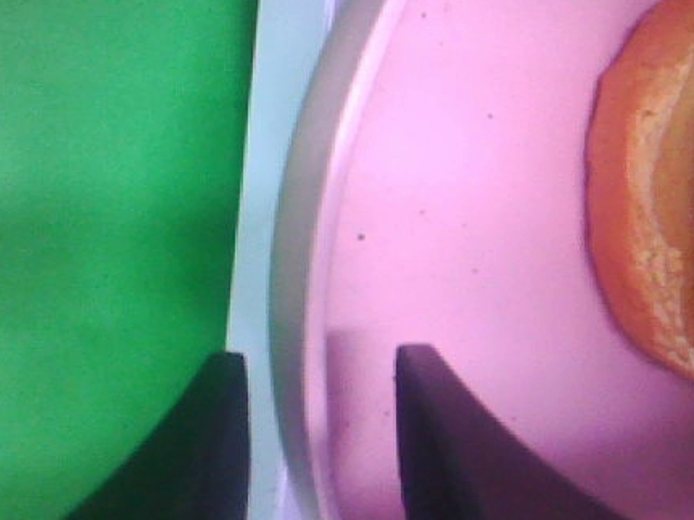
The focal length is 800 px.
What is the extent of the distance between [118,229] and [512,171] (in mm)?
89

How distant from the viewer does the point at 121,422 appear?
189 mm

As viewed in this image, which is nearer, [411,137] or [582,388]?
[411,137]

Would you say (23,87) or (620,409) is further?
(620,409)

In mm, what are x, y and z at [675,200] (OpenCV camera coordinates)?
(69, -13, 173)

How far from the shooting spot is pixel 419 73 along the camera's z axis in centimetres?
15.4

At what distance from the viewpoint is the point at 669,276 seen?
0.578 ft

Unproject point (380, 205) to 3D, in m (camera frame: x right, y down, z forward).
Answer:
(0.007, -0.011, 0.157)

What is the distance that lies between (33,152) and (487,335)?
105mm

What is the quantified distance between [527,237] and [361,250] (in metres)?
0.046

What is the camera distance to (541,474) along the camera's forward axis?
0.089 meters

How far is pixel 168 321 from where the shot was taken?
7.55 inches

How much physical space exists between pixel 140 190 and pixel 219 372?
0.088 m

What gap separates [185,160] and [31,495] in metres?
0.081

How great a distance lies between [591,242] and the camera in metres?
0.190

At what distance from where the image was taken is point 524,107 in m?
0.173

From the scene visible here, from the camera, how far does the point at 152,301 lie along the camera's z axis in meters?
0.189

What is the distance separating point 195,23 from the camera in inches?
7.11

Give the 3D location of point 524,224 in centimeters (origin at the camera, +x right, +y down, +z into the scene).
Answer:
(3.9, -0.8, 18.0)
